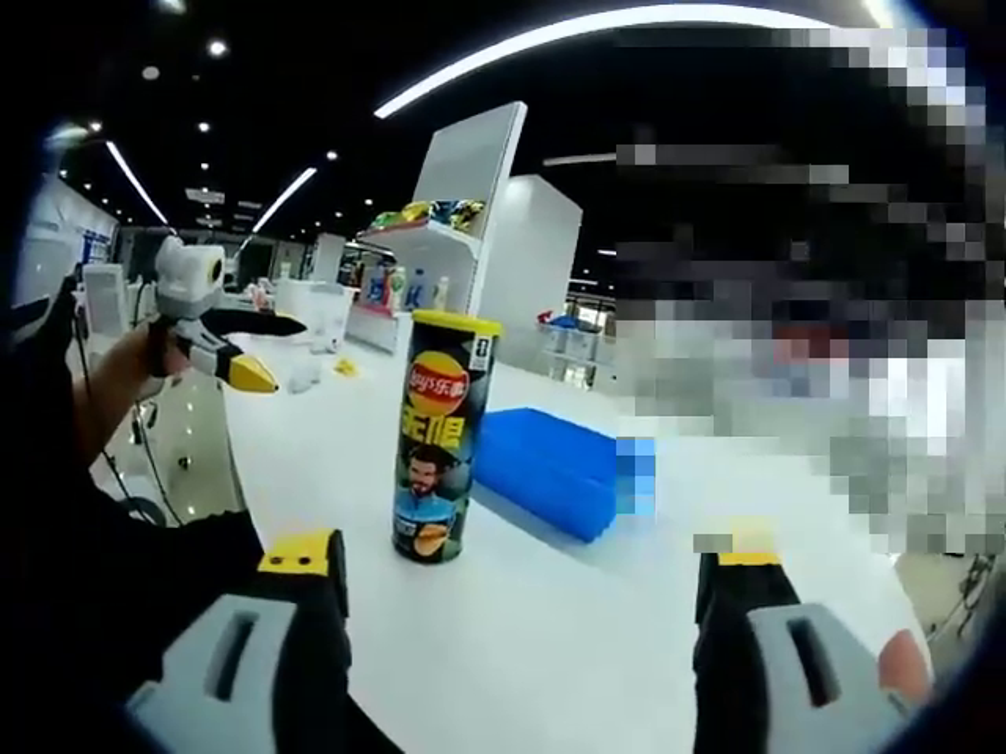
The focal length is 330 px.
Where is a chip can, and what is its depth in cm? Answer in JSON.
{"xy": [451, 349], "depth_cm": 21.3}
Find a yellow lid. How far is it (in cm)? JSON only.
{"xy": [434, 318], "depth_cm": 21.1}
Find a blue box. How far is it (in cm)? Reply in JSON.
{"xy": [550, 464], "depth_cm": 34.8}
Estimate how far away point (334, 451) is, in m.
0.40
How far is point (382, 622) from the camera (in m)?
0.17
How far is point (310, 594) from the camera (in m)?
0.06
